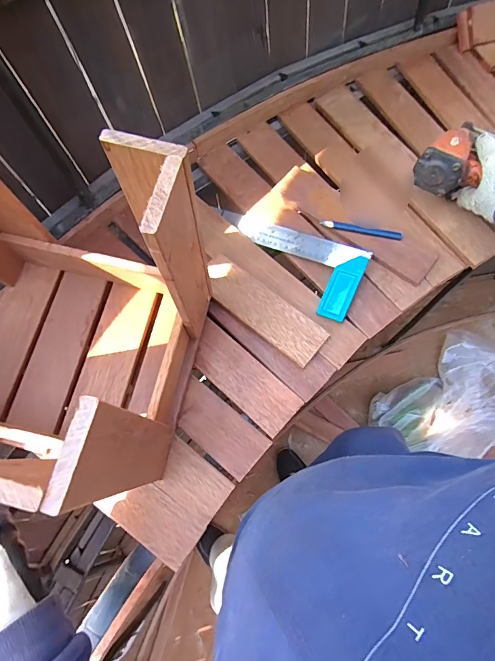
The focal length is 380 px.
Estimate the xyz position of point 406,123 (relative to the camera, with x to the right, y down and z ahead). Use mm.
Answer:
(288, -374, 685)

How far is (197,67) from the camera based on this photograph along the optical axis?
0.62m

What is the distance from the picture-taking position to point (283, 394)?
510 millimetres

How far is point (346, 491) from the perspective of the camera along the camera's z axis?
1.064ft

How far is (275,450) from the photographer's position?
1.27 metres

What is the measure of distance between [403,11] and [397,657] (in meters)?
0.99

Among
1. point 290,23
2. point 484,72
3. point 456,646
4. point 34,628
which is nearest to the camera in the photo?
point 456,646

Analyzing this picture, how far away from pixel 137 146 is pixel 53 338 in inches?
13.10

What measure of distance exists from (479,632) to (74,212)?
0.65 metres

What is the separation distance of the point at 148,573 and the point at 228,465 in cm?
15.6

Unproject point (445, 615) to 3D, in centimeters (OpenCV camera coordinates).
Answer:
(9.0, 13.0, 17.3)

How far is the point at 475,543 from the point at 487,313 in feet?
4.80

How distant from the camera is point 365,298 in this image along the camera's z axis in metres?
0.56

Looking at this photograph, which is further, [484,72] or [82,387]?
[484,72]

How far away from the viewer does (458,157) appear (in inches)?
20.30

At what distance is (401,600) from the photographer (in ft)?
0.64

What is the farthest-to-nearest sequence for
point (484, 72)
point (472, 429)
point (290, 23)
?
1. point (472, 429)
2. point (484, 72)
3. point (290, 23)

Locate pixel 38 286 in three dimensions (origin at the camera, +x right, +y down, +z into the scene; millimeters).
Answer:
(-296, -62, 535)

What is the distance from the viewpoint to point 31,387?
498 mm

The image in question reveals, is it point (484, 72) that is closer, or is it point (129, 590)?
point (129, 590)

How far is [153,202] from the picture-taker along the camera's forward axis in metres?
0.27

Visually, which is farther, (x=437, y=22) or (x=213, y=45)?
(x=437, y=22)

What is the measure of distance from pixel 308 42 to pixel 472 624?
2.772 ft
